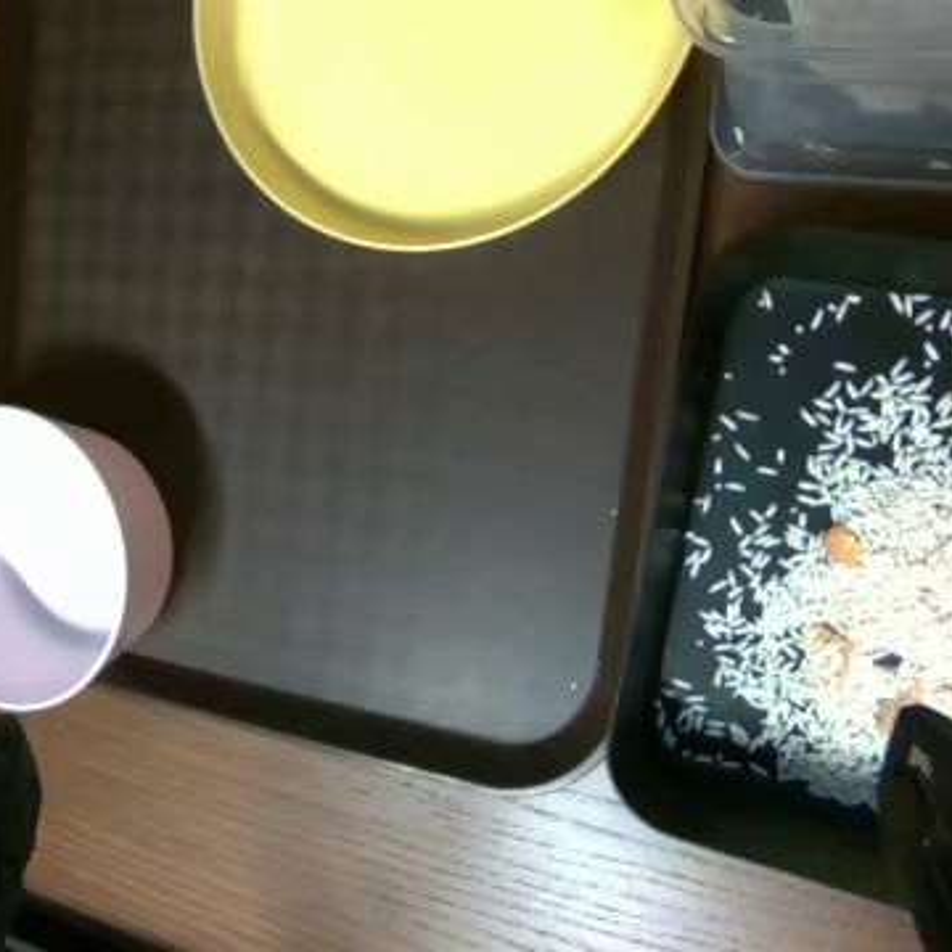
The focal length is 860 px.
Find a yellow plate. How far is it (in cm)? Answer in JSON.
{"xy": [424, 117], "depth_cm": 30.9}
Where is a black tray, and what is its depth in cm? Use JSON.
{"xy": [382, 408], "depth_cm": 32.4}
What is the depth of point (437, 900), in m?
0.329
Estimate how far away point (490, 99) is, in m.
0.301
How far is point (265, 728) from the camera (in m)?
0.347
